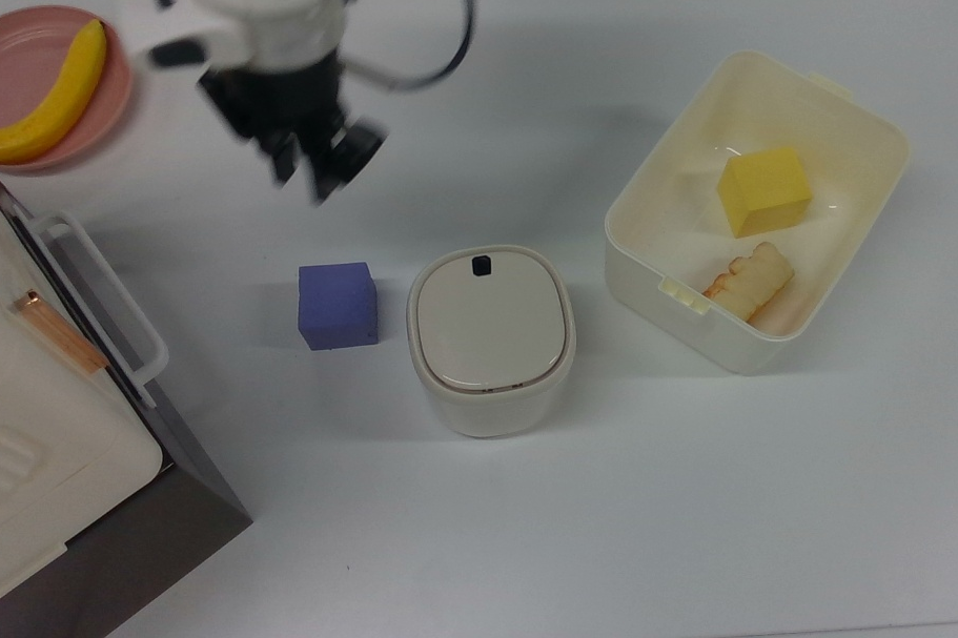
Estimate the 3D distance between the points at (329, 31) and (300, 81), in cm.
4.3
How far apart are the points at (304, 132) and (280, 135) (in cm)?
6.5
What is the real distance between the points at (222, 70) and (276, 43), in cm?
13.3
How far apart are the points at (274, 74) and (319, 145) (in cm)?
10.5
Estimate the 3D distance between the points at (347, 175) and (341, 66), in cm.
9.1
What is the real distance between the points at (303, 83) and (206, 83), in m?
0.110
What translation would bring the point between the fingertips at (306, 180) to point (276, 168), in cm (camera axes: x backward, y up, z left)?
1.8, 0.7, 1.9
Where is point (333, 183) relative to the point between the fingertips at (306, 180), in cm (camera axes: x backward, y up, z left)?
2.2, -0.4, -2.6
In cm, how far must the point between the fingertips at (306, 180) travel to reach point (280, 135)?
4.9
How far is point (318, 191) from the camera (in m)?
0.710
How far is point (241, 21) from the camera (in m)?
0.515
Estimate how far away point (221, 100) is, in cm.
65.9
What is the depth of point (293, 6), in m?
0.511
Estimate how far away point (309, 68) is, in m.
0.568
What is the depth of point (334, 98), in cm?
61.1
